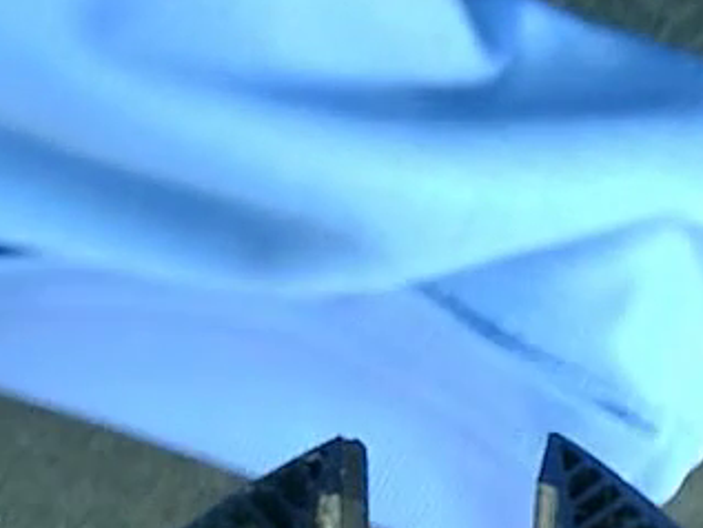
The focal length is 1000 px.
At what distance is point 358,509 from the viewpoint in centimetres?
12.0

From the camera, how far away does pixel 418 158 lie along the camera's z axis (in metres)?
0.120

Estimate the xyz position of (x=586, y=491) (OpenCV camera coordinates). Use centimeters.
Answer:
(2.7, 2.6, 11.5)

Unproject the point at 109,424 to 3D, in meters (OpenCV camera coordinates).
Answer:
(-0.041, 0.027, 0.171)

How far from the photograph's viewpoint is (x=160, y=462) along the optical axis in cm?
17.4

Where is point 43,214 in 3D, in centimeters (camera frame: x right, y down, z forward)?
(-3.9, -0.6, 13.1)

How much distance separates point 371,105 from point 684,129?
37 millimetres

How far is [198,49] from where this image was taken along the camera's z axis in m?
0.120

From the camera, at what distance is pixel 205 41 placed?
120 mm

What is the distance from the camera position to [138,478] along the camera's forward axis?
178mm

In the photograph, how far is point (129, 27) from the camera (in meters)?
0.120

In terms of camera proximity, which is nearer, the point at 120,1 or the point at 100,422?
the point at 120,1

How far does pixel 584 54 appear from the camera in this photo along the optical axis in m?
0.120

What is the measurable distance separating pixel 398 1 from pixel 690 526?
100 millimetres

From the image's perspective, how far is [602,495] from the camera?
11.3 centimetres

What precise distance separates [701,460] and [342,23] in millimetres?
88

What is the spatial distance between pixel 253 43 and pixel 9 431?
0.092 meters

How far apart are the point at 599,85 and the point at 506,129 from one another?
0.012m
